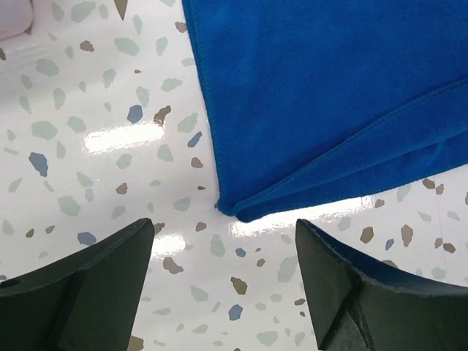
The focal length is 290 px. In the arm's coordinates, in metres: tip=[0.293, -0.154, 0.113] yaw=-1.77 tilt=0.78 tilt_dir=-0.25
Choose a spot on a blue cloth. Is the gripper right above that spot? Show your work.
Blue cloth: at (337, 99)
Where the gripper would land: (221, 199)
Offset right in the image ≈ 0.100 m
Offset up in the image ≈ 0.086 m
Image right, in the arm's axes = (cos(yaw), sin(yaw)) = (cos(-1.77), sin(-1.77)) = (-0.198, -0.980)
Image up, in the arm's axes = (-sin(yaw), cos(yaw)) = (0.980, -0.198)
Move = offset right × image right + offset up × image up = 0.100 × (-0.198, -0.980) + 0.086 × (0.980, -0.198) = (0.064, -0.115) m
Target = tip + move = (0.293, -0.154) + (0.064, -0.115) = (0.357, -0.269) m
Distance to move = √(0.064² + (-0.115)²) = 0.132 m
Lined up (within 0.02 m)? 0.132 ≥ 0.02, so no
